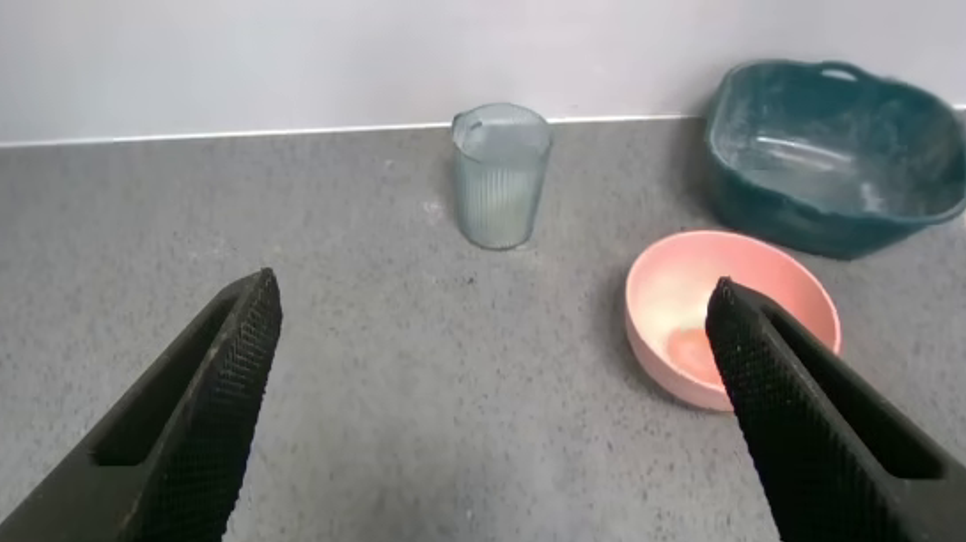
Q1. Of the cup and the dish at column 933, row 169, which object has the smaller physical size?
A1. the cup

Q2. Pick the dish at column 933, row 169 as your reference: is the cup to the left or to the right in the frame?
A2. left

